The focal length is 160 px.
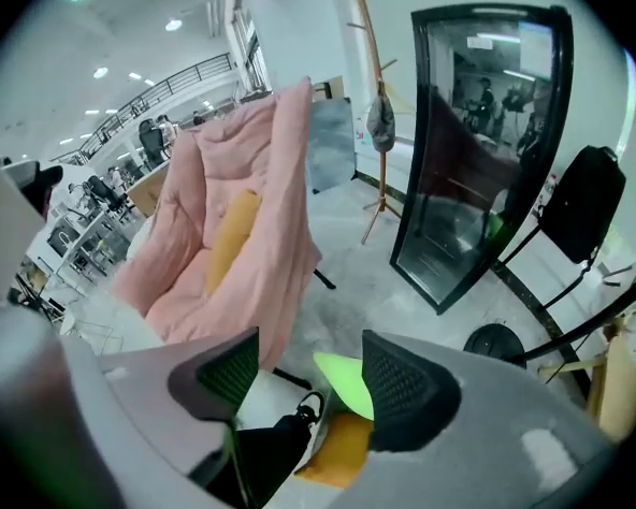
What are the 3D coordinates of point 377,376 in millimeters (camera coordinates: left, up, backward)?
(-34, -68, -76)

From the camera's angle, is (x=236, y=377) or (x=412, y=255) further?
(x=412, y=255)

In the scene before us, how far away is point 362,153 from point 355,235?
0.887m

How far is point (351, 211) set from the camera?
4.202 feet

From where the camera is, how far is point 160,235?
44.6cm

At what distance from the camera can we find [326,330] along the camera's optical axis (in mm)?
739

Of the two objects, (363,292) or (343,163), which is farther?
(343,163)

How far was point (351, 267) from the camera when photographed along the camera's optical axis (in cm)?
94.1

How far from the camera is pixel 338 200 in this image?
141.3 centimetres

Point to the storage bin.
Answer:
(318, 426)

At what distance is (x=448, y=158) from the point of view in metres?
0.354

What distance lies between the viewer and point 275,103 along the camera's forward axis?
1.188 ft

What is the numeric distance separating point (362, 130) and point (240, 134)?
4.293 feet

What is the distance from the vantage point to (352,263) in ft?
3.141

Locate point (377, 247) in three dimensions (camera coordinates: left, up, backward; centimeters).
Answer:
(-37.8, 4.4, -99.9)

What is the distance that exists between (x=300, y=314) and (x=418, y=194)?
2.475ft

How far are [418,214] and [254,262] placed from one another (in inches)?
23.82

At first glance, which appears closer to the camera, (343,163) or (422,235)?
(422,235)
